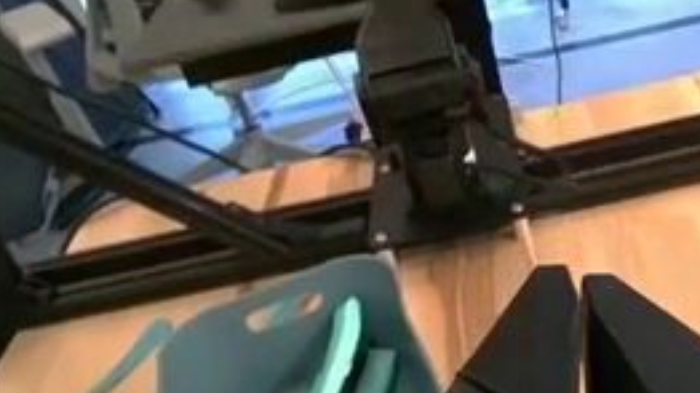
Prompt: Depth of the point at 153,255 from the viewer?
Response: 76.2 centimeters

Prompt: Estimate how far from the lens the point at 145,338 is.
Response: 67.2 centimeters

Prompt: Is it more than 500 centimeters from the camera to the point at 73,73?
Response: no

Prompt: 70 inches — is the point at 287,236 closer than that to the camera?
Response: yes

